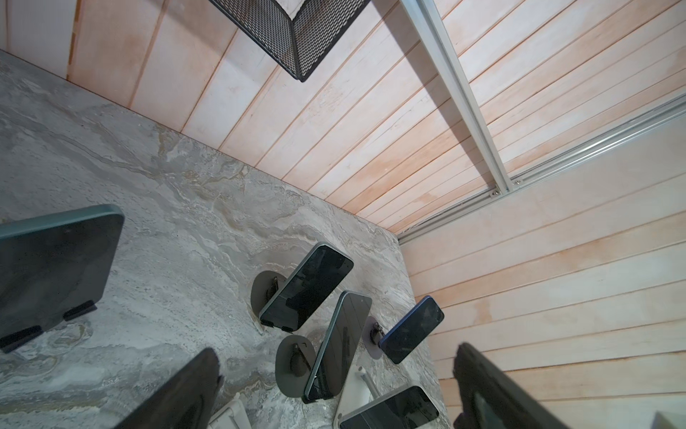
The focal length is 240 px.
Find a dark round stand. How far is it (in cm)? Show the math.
Position in the image: (270, 280)
Opposite edges: (251, 305), (276, 272)
Span in pixels = √((276 − 251)² + (305 − 272)²) = 41 px
Physical span ≈ 6.7 cm
Depth = focal length × physical span ÷ span in pixels = 240 × 6.7 ÷ 41 = 39.2 cm
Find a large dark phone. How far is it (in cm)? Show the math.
Position in the image: (325, 267)
Opposite edges: (275, 326), (338, 250)
Span in pixels = √((338 − 275)² + (326 − 250)²) = 99 px
Physical span ≈ 14.5 cm
Depth = focal length × physical span ÷ span in pixels = 240 × 14.5 ÷ 99 = 35.2 cm
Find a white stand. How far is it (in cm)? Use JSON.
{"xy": [360, 392], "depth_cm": 46.4}
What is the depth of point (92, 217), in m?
0.14
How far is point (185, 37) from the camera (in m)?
0.32
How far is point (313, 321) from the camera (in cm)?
45.1
